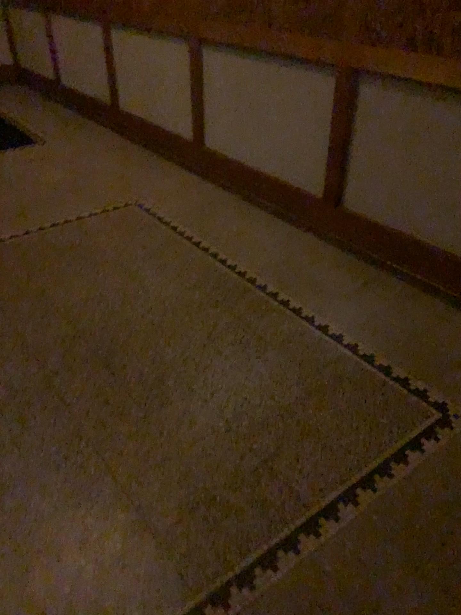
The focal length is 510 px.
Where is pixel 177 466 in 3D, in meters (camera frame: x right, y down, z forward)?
(-0.16, 0.52, 1.61)

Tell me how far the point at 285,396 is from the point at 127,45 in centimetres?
337

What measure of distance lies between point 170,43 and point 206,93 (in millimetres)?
508

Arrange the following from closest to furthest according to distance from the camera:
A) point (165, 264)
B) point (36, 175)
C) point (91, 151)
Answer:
point (165, 264)
point (36, 175)
point (91, 151)

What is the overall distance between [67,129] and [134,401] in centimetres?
352

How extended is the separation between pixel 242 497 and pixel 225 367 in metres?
0.57

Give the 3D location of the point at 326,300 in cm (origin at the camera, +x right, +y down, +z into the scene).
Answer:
(45, 0, 235)

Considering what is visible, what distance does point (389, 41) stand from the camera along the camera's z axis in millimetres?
2145

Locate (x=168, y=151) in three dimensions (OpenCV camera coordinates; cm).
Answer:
(-47, -115, 394)

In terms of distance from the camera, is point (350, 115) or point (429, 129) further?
point (350, 115)

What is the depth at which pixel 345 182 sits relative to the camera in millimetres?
2641

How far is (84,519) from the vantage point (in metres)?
1.46

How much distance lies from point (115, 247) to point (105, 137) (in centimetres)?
206

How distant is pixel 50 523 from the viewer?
4.77 ft

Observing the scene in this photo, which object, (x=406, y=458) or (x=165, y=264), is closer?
(x=406, y=458)

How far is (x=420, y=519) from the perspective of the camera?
1.45 meters

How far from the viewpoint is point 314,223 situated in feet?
9.45

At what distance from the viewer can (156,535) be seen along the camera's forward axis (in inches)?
55.8

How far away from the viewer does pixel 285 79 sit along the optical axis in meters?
2.74

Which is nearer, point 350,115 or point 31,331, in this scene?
point 31,331

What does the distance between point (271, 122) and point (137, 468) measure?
2.14 metres

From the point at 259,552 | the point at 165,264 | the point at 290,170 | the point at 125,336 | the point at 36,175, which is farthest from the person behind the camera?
the point at 36,175

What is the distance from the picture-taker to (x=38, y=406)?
1.83m
